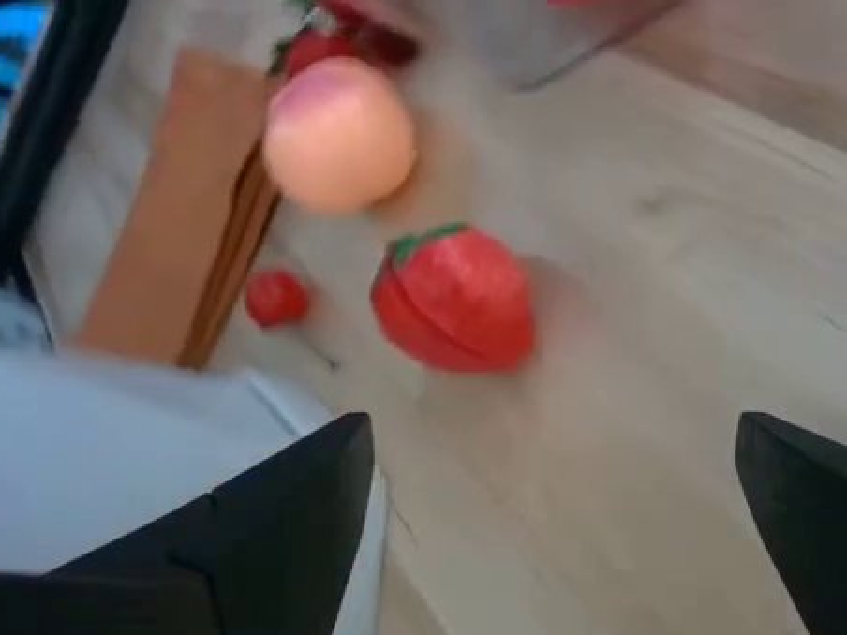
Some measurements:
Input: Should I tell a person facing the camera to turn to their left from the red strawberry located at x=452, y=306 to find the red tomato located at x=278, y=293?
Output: no
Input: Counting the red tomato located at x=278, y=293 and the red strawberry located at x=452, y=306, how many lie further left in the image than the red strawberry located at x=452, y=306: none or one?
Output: one
